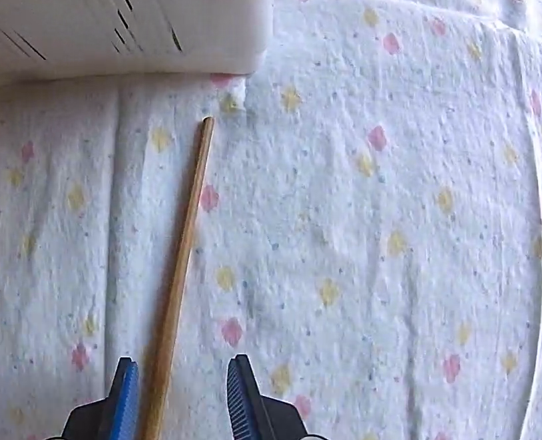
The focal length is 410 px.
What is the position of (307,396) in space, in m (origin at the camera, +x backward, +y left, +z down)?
(-0.141, -0.016, 0.063)

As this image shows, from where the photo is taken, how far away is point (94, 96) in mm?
156

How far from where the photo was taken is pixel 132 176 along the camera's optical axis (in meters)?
0.15

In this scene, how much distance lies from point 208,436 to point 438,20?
0.20 meters

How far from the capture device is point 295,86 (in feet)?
0.51

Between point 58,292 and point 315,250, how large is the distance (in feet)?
0.33

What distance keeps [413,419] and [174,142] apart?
5.57 inches

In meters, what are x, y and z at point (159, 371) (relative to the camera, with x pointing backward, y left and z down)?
(-0.139, 0.040, 0.056)

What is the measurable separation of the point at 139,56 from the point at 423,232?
124mm

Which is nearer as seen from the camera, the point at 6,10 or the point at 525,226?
the point at 6,10

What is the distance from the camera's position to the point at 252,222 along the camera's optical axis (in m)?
0.15

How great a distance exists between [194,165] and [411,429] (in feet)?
0.43

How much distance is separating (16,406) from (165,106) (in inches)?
5.59

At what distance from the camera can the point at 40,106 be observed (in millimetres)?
156

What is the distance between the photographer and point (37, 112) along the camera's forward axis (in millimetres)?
155

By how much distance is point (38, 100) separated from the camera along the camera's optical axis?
156 millimetres

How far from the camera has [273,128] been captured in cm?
15.4

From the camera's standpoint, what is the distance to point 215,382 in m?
0.14

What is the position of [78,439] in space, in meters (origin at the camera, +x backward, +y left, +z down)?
(-0.073, 0.041, 0.048)
